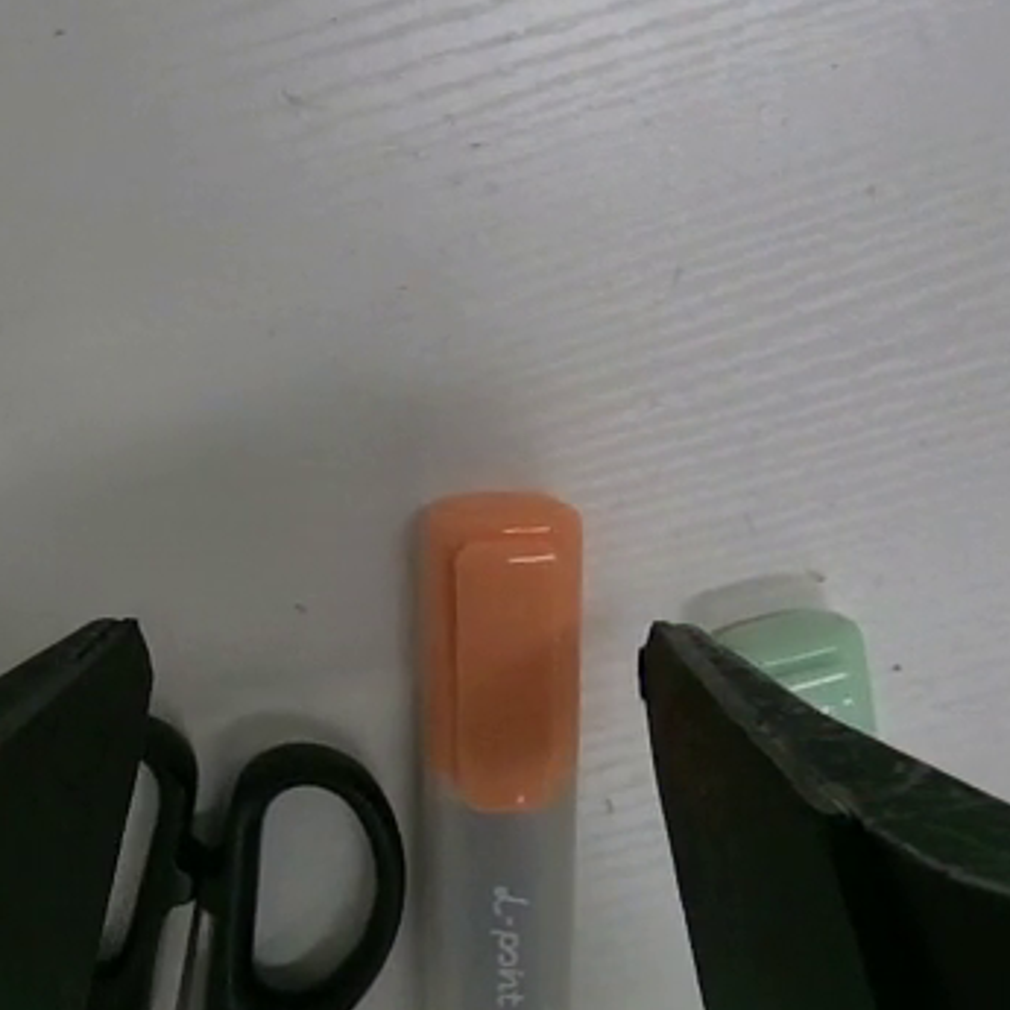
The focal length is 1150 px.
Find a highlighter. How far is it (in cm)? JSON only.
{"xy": [499, 554], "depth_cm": 16.3}
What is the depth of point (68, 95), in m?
0.159
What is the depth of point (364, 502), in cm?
17.3
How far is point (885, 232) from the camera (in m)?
0.167
